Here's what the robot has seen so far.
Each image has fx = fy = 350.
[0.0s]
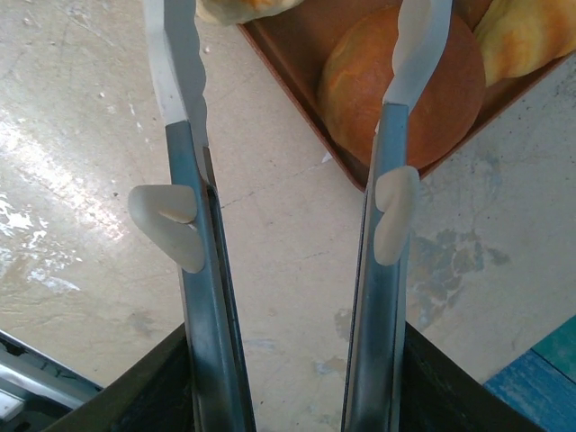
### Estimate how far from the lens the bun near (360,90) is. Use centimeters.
17.8

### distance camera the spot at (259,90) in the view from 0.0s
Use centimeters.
20.4

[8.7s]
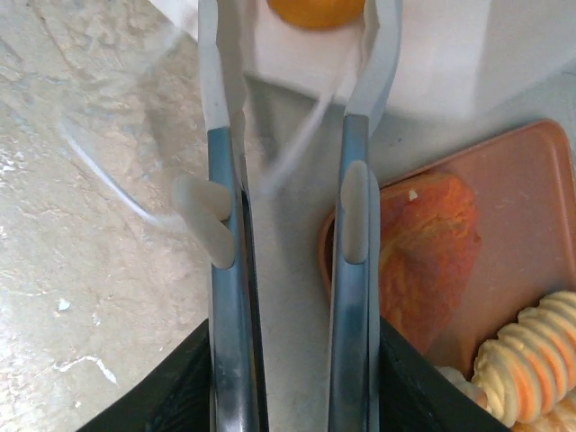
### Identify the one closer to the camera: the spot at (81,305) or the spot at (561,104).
spot at (81,305)

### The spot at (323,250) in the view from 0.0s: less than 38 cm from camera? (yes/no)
yes

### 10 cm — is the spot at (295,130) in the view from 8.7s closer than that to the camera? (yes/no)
no

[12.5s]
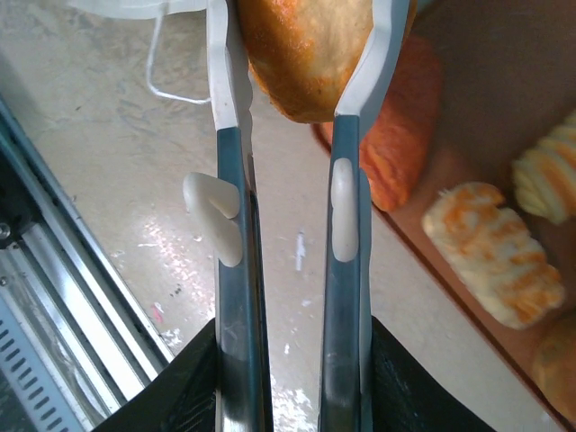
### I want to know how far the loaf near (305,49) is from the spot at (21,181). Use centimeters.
35.3

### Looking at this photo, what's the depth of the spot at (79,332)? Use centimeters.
33.5

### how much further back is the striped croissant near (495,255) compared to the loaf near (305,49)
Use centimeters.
12.1

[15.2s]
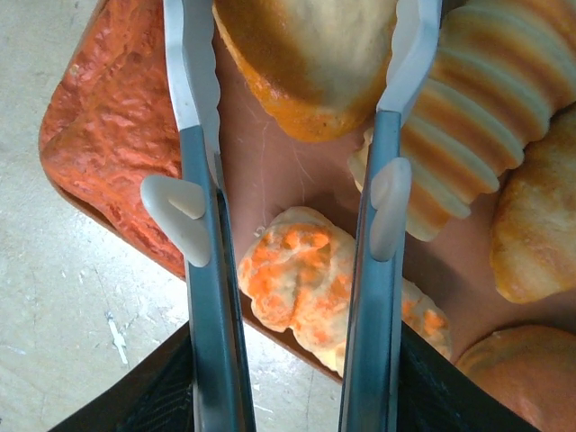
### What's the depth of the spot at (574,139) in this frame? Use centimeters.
14.8

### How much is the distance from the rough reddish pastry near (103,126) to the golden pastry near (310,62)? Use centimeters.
9.5

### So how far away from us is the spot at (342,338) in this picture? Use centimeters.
16.0

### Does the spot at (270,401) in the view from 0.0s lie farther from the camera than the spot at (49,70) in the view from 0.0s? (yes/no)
yes

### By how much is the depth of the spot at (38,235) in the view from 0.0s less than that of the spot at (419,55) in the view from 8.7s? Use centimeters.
4.6

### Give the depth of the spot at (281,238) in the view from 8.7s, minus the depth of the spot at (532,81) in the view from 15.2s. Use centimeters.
7.1

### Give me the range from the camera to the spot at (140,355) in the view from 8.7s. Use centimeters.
17.9

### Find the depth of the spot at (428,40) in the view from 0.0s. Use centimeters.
9.3

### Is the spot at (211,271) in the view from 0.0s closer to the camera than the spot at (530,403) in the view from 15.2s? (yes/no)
yes

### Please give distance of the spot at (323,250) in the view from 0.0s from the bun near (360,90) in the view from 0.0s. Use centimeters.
12.3

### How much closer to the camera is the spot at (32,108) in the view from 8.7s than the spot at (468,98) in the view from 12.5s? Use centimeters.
14.9

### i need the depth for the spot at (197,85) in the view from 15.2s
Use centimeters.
9.7

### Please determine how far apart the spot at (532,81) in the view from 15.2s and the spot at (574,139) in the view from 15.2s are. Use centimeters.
3.4

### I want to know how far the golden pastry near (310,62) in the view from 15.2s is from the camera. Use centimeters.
12.7

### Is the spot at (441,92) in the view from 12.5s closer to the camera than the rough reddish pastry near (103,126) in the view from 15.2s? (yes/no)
no

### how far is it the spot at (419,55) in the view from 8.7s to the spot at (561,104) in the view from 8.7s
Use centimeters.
18.0

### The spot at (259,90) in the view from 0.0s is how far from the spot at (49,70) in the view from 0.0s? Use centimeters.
10.6

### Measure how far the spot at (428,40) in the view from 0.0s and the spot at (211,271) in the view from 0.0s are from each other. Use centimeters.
8.2

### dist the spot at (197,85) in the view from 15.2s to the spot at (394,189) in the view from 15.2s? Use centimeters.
6.0

